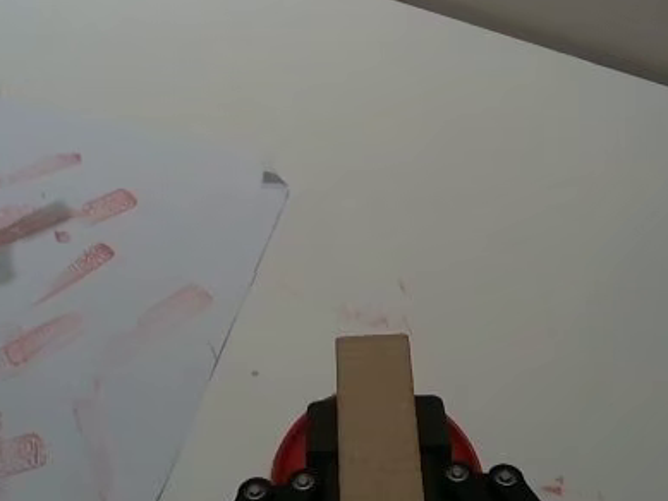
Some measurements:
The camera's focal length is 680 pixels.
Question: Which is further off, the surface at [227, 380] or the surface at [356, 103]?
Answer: The surface at [356, 103]

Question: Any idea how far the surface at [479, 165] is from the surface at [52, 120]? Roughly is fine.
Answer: 19 centimetres

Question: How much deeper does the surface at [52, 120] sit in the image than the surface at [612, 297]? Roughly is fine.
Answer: 5 centimetres

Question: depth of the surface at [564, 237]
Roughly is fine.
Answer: 28 centimetres

